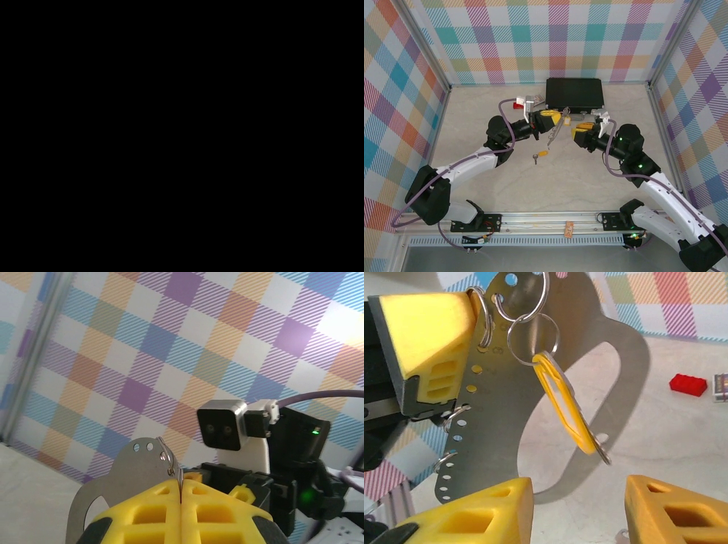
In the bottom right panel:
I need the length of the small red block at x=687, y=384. 0.068 m
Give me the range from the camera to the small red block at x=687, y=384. 0.549 m
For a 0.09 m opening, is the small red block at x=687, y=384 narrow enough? yep
